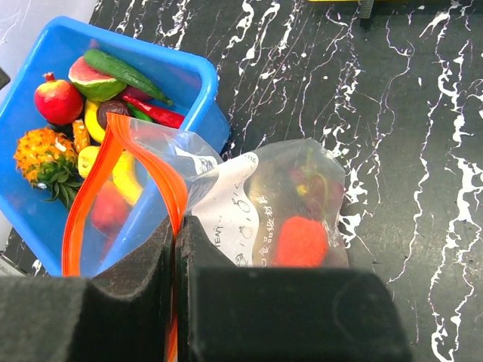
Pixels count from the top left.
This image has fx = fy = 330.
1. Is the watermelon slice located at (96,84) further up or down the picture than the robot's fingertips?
Up
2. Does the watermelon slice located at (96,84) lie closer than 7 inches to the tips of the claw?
Nope
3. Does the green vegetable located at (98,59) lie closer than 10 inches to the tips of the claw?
Nope
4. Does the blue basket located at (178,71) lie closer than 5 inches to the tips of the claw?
Nope
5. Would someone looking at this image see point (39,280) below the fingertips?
Yep
